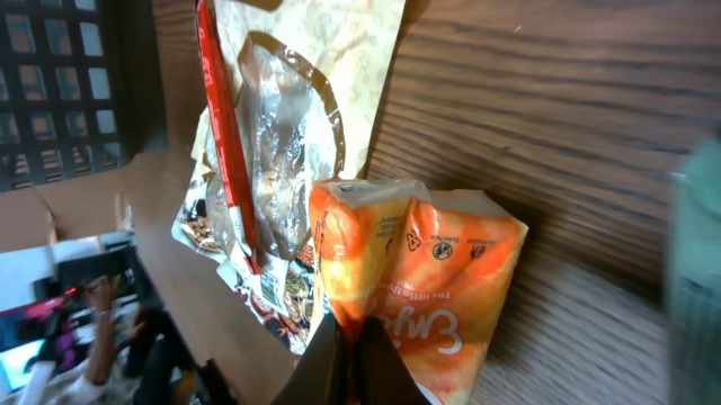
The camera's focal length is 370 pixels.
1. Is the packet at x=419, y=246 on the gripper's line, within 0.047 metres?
Yes
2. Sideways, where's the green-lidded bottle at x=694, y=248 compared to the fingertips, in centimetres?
right by 5.7
